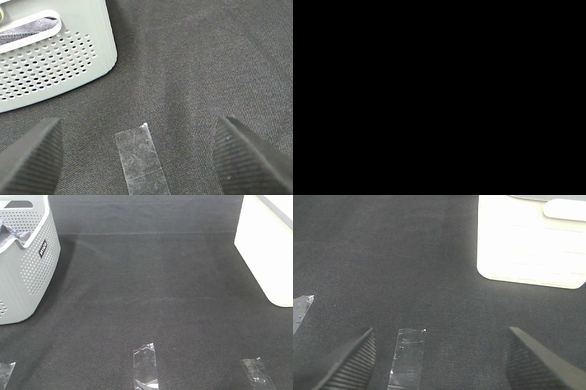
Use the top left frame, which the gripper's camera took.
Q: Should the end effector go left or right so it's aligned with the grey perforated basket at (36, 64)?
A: left
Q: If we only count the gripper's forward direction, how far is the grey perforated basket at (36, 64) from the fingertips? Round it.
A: about 25 cm
